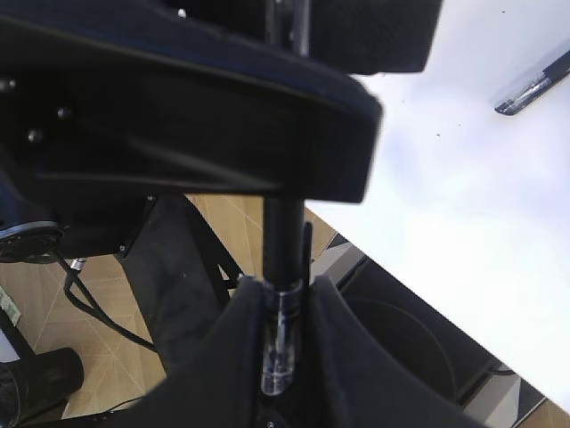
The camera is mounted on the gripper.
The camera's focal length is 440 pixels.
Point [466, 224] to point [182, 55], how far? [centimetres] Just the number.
32.0
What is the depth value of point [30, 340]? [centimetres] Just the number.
219.9
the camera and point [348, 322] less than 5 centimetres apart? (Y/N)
N
